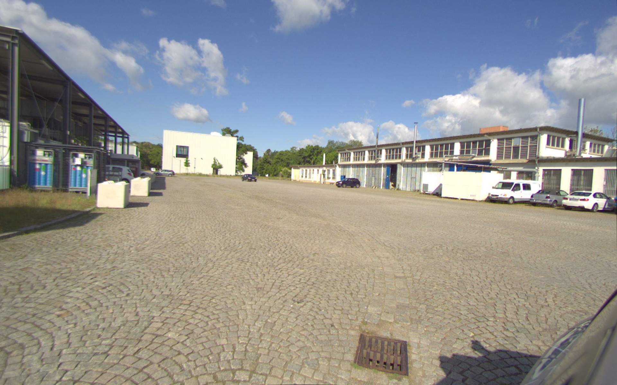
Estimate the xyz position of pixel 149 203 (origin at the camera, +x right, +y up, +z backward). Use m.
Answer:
(-6.41, -0.58, -13.22)

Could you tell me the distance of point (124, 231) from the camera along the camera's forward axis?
706 centimetres

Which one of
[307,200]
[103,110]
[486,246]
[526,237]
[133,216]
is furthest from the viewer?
[103,110]

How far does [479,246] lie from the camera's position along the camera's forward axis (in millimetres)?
7170

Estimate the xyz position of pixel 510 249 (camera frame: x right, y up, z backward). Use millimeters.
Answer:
(4518, -1283, -6990)

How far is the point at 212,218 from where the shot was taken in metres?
9.97

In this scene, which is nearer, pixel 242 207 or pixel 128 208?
pixel 128 208

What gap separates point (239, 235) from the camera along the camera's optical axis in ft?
25.0

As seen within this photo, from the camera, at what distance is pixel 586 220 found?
46.3 feet

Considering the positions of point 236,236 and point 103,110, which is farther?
point 103,110

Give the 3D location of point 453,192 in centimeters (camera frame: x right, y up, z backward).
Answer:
(1507, -35, -3217)

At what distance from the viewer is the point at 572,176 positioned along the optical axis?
1141 inches

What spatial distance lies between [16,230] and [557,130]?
40789 millimetres

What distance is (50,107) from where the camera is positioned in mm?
24874

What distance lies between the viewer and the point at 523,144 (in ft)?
110

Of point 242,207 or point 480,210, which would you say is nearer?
point 242,207

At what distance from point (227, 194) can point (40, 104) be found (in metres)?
16.5

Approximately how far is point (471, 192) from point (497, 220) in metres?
19.5

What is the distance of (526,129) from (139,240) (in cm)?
3797

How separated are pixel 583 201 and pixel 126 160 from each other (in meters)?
42.9

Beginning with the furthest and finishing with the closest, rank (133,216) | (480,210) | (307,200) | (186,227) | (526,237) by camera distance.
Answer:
1. (307,200)
2. (480,210)
3. (133,216)
4. (526,237)
5. (186,227)

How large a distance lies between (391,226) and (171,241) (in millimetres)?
6399

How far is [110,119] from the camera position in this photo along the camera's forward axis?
1506 inches
